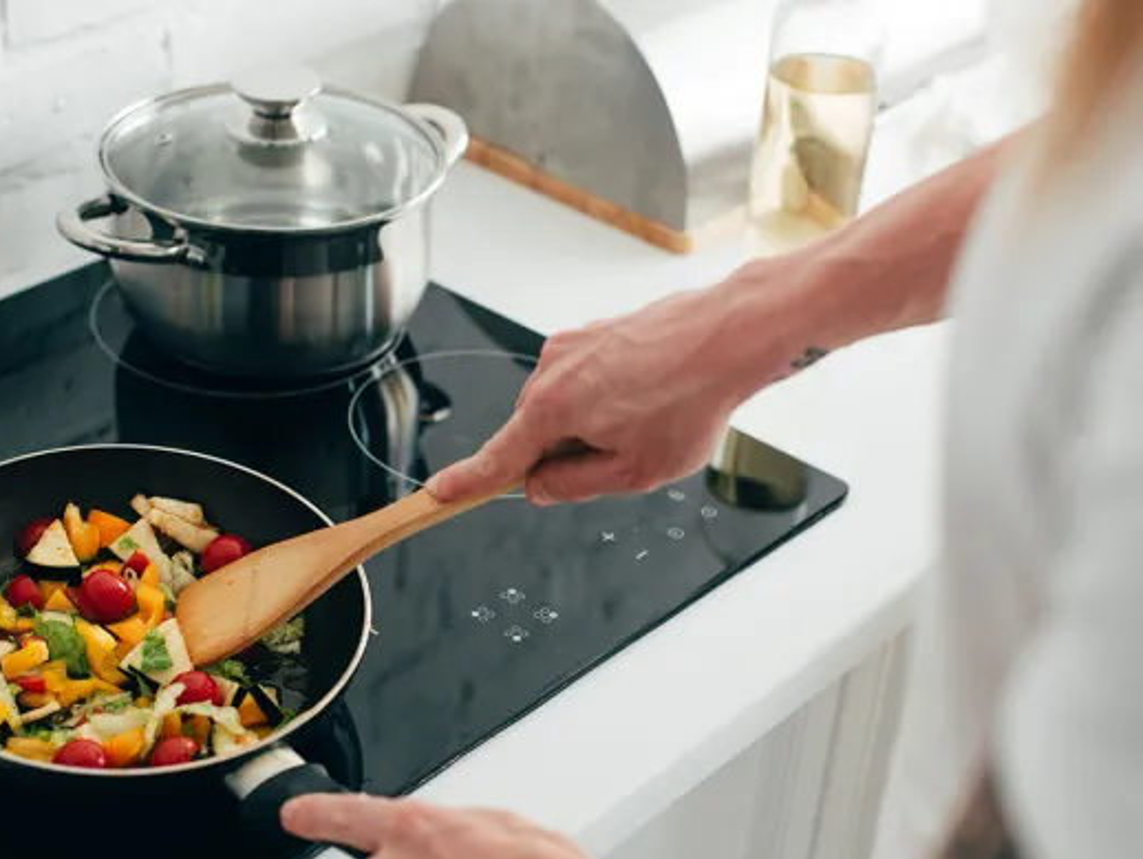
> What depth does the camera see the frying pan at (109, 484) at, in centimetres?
157.5 cm
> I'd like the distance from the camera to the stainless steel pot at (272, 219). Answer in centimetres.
172.9 cm
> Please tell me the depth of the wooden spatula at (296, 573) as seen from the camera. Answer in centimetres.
147.5 cm
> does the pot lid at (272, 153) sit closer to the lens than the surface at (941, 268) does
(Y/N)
N
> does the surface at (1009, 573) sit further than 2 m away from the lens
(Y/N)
N
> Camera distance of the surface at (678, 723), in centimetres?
148.7 cm
